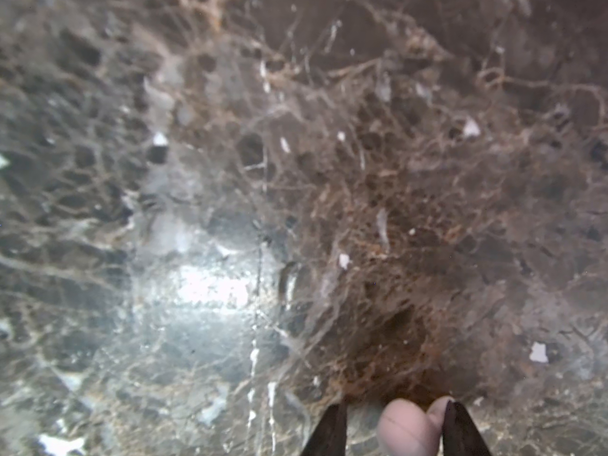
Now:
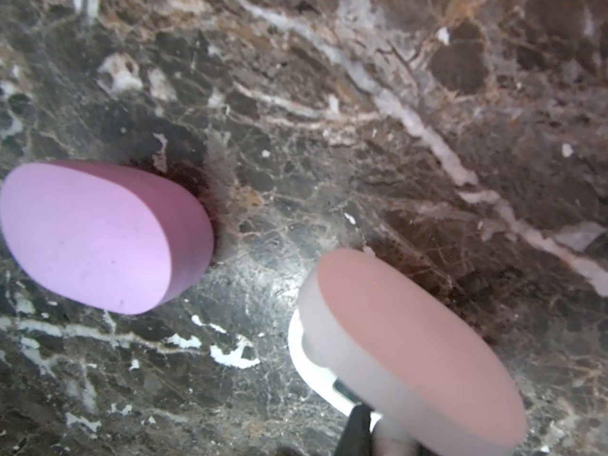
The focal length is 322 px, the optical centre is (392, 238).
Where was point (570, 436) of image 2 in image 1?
[185, 102]
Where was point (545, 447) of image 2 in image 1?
[158, 135]
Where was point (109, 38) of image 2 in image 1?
out of view
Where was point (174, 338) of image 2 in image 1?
out of view
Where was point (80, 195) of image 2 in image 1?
out of view
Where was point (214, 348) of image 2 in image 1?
out of view
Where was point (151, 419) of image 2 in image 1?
out of view
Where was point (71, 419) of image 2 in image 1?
out of view
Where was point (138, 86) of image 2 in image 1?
out of view
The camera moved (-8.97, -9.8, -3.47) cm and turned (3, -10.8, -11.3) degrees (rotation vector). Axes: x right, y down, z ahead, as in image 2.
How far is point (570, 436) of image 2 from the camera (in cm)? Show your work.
Same point in image 1: (185, 102)
Lens distortion: small, but non-square pixels can throw off triangulation
Depth by eye ~ 11.5 cm
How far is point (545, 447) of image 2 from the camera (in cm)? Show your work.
Same point in image 1: (158, 135)
Lens distortion: small, but non-square pixels can throw off triangulation
Depth by eye ~ 11.8 cm
